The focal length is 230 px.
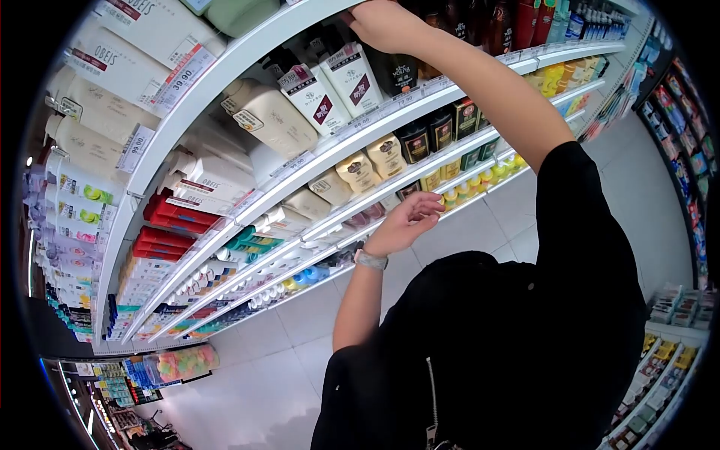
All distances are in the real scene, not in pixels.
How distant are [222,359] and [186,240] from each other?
1905 mm

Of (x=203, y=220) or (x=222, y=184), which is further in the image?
(x=203, y=220)

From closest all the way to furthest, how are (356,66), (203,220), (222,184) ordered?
(356,66) → (222,184) → (203,220)

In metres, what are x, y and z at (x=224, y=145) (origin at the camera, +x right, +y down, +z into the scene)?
(-0.352, -0.202, 0.446)

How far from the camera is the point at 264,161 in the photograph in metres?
0.51

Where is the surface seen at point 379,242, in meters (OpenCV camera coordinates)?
(0.015, 0.022, 0.408)

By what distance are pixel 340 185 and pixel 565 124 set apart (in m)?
0.60

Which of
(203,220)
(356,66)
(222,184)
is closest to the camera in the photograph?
(356,66)

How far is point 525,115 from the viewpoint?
19.7cm

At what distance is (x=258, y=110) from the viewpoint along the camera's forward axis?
0.30m

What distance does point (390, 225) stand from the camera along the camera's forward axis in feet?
1.33

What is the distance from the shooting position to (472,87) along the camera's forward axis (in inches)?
8.79

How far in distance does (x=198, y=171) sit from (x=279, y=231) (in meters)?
0.40

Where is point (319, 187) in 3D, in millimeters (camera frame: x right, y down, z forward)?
(-140, -115, 616)

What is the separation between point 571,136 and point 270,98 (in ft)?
1.44

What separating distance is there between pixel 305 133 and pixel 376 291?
0.34m

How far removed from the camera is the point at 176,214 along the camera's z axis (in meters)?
0.37

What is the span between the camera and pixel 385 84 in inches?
15.40

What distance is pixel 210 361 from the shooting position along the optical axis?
59.92 inches

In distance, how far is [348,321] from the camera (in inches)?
16.41

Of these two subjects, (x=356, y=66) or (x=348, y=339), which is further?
(x=348, y=339)

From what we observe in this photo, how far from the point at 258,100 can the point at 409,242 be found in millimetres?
352
